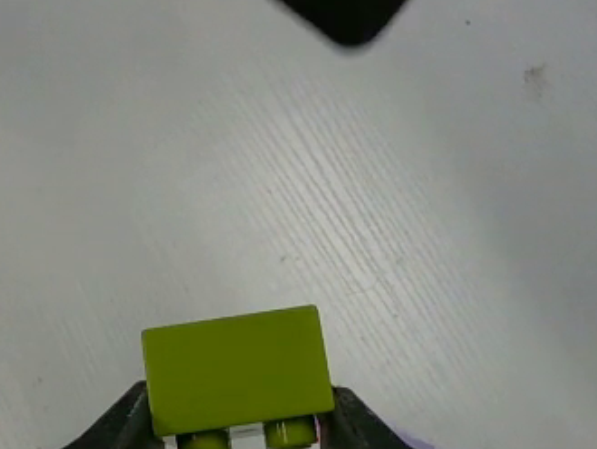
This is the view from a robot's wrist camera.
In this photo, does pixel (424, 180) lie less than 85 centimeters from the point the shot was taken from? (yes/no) Yes.
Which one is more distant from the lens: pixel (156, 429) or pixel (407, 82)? Pixel (407, 82).
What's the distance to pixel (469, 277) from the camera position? Approx. 37.1 centimeters.
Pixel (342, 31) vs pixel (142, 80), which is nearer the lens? Pixel (342, 31).
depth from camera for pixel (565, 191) Approx. 39.1 centimeters.
